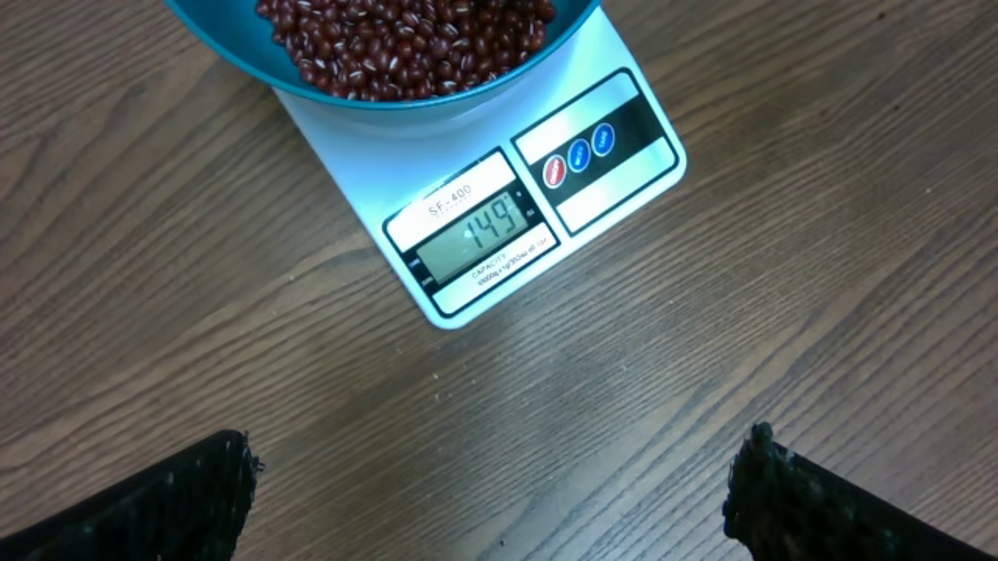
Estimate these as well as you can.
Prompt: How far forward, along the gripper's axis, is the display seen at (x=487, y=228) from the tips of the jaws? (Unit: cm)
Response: Close to 16.3 centimetres.

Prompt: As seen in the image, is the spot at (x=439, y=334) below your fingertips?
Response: Nope.

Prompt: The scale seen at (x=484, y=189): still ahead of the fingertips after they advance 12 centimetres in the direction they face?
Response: yep

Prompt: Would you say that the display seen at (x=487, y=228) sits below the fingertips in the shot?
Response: Nope.

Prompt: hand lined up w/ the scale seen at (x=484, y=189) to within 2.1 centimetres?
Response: yep

